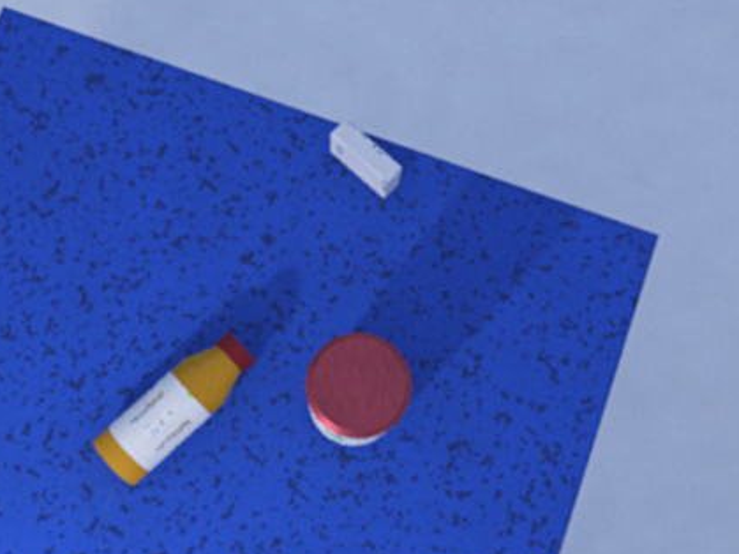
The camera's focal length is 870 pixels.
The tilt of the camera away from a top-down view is 13°.
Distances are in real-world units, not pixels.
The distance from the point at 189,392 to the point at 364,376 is 5.6 inches.
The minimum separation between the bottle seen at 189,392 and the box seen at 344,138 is 6.3 inches.
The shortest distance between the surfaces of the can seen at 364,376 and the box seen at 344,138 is 5.0 inches.
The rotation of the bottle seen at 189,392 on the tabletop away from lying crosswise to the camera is 44°.
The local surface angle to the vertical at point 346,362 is 90°.
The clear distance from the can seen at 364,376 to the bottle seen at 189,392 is 1.7 inches.
